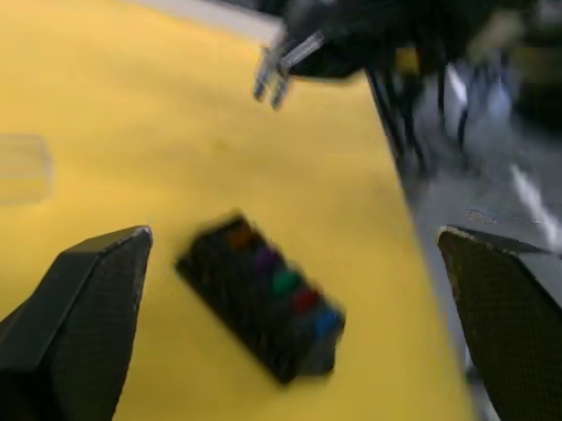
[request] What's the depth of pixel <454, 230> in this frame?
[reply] 10.0 centimeters
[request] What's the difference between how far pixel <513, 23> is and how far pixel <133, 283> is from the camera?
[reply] 12.3 centimeters
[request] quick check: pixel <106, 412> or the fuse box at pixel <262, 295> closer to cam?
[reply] pixel <106, 412>
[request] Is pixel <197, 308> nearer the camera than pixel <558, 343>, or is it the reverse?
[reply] pixel <558, 343>
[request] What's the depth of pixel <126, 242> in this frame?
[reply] 8.4 centimeters
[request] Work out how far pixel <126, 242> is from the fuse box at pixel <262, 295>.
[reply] 15.3 centimeters
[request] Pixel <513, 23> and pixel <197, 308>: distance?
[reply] 21.7 centimeters
